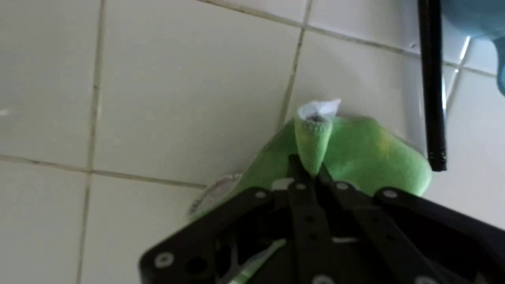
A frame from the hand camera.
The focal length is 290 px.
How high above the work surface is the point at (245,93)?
Its height is 0.0 cm.

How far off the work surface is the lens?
It's 18.0 cm up.

